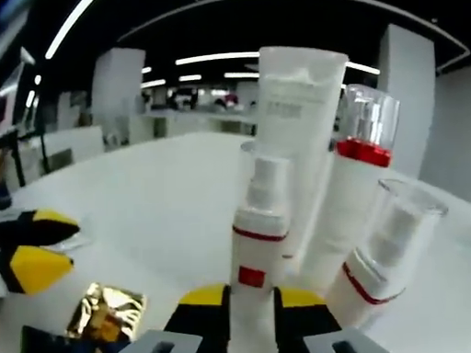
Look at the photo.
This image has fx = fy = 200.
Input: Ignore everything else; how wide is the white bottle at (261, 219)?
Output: 2.6 centimeters
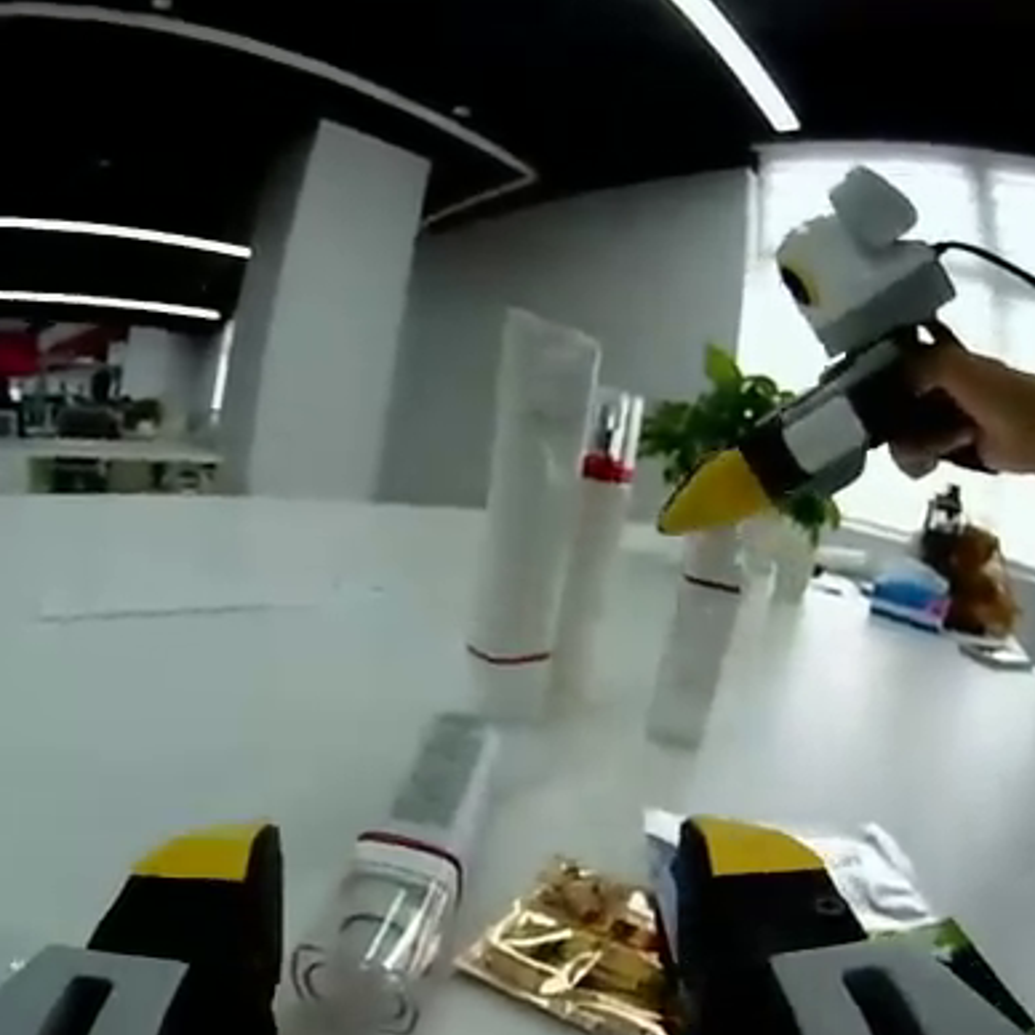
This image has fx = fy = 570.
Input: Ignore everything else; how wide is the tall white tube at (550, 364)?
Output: 3.8 centimeters
